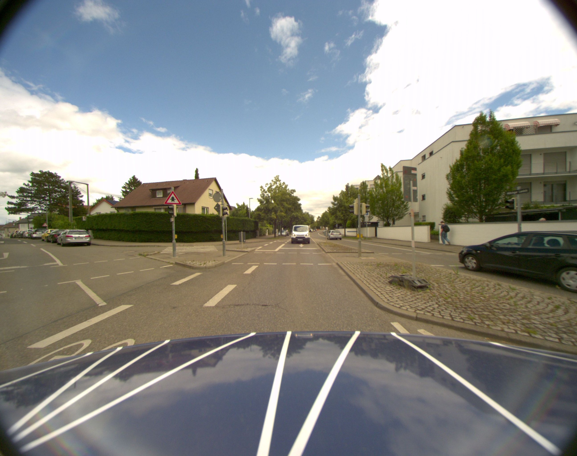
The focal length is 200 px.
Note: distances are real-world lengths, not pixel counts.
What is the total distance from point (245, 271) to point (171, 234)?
1604 cm

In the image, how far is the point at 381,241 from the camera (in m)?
24.5

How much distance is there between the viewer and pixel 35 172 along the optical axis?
55223 millimetres

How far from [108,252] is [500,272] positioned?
2076 centimetres

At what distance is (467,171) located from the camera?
17096 mm

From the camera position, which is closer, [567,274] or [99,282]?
[567,274]

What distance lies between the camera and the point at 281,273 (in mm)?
7666

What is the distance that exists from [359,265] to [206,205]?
87.4 ft

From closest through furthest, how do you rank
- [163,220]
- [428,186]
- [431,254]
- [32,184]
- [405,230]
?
[431,254] → [163,220] → [405,230] → [428,186] → [32,184]

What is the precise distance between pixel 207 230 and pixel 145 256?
9935 millimetres

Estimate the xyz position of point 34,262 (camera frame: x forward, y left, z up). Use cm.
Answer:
(1051, 1326, -167)

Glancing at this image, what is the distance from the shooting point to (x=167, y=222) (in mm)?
19720

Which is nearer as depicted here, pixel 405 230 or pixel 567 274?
pixel 567 274

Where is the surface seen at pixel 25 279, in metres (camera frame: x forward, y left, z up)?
(7.17, 9.33, -1.75)

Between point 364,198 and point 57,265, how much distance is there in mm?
38971

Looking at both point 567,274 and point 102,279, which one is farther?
point 102,279

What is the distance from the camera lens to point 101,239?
25.1 m

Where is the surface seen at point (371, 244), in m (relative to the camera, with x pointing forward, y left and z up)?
(20.45, -8.26, -1.47)

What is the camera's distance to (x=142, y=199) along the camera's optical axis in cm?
2997

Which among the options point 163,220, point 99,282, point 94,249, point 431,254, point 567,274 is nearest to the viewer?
point 567,274

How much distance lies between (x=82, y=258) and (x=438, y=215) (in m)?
32.3

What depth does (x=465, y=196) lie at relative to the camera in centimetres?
1564

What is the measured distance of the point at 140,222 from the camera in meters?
19.5
